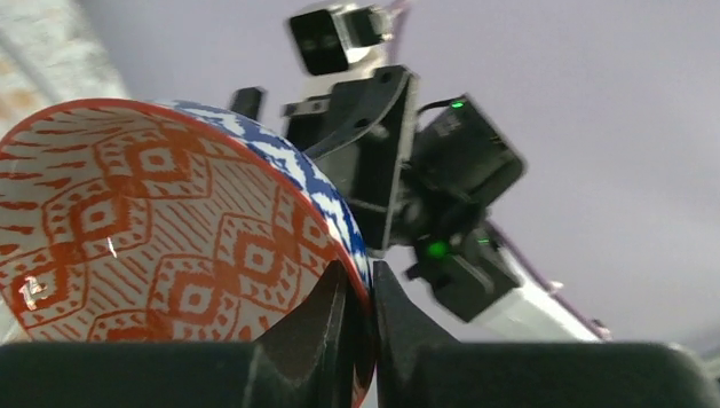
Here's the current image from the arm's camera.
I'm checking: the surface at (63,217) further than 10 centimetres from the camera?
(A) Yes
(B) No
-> A
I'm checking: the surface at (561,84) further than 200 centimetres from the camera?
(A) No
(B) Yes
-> A
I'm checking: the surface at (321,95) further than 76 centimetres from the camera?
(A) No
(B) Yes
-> A
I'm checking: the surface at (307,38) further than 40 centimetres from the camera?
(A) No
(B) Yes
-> A
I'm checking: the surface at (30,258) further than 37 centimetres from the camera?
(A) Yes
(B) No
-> B
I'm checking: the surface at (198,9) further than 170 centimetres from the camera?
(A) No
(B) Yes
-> A
